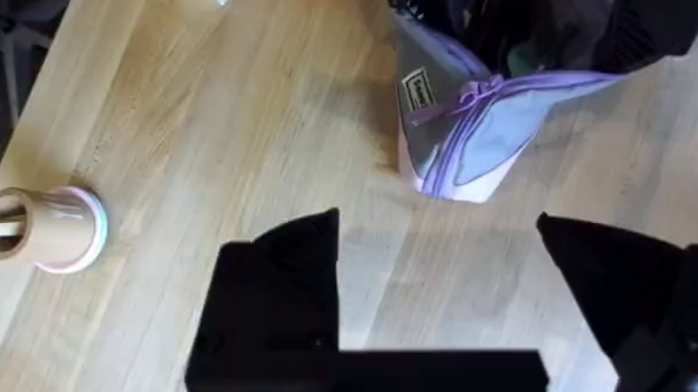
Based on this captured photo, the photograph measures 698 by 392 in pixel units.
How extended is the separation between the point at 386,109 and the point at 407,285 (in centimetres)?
14.8

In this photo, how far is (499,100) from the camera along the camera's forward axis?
268mm

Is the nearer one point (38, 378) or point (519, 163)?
point (519, 163)

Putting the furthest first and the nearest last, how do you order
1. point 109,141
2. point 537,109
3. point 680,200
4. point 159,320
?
point 109,141 → point 159,320 → point 680,200 → point 537,109

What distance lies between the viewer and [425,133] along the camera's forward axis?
303 millimetres

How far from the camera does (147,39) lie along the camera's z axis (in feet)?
1.376

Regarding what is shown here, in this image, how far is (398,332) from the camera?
0.336 metres

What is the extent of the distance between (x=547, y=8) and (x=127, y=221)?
15.43 inches

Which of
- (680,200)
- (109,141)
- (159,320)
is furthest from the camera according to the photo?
(109,141)

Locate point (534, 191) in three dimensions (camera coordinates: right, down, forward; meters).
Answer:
(0.143, -0.003, 0.335)

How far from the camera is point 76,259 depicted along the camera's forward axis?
1.231ft

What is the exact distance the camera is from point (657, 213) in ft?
1.042

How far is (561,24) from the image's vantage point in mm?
312

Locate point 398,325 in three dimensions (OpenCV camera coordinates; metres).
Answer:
(0.039, 0.103, 0.337)

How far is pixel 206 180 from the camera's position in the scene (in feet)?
1.263

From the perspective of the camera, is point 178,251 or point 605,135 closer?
point 605,135

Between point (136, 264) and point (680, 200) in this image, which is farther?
point (136, 264)

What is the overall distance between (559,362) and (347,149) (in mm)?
230

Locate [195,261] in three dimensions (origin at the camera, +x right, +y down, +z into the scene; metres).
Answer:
(-0.136, 0.058, 0.375)

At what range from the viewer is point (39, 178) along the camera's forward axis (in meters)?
0.416

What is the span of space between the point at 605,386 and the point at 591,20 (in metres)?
0.256

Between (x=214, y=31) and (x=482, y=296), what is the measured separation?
1.107 ft

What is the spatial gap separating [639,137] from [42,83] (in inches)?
21.54
